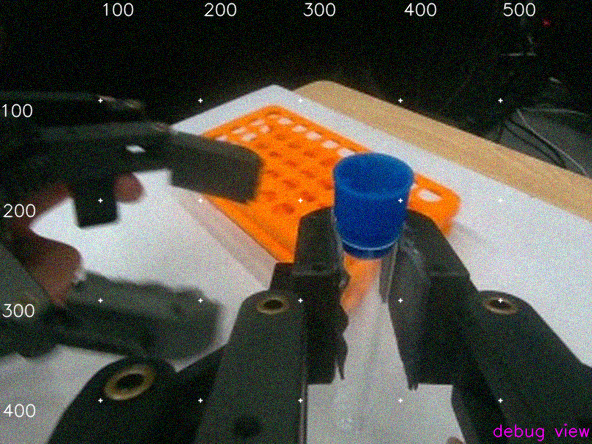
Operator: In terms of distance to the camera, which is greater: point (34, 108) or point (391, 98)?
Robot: Point (391, 98)
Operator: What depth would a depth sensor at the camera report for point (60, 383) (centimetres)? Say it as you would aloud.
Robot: Twenty-seven centimetres
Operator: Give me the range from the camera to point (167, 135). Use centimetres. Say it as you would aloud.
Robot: Seventeen centimetres
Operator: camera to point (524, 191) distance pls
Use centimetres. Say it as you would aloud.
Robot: Forty centimetres
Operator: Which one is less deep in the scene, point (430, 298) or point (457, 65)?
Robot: Point (430, 298)
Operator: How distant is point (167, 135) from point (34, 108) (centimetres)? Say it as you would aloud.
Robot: Five centimetres
